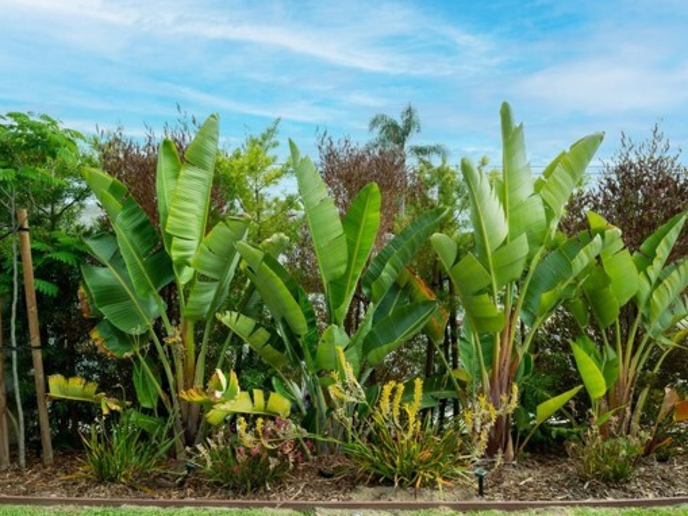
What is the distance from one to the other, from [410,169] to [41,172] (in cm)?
382

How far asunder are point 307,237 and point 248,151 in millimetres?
891

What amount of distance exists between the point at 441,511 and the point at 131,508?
74.6 inches

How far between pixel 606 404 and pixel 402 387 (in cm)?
202

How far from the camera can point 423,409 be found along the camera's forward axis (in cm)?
615

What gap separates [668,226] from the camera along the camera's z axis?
224 inches

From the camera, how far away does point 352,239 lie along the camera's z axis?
5.33 meters

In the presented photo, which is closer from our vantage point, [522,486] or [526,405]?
[522,486]

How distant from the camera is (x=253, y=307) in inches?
231

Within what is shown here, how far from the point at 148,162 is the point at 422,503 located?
3.40 m

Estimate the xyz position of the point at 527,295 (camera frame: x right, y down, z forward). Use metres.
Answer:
(1.38, 0.28, 5.61)

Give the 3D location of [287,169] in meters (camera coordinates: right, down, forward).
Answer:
(-0.49, -0.76, 6.33)

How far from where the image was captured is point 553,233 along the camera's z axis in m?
5.71

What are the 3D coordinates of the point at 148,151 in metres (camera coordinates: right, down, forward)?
(-1.62, -0.88, 6.03)

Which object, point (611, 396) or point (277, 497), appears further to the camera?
point (611, 396)

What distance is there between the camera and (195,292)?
17.1ft

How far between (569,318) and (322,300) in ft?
6.89

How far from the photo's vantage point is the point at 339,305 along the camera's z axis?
17.7ft

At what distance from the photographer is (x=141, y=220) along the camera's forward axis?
542 centimetres

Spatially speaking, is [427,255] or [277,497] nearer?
[277,497]

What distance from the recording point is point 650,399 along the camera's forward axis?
5.92m
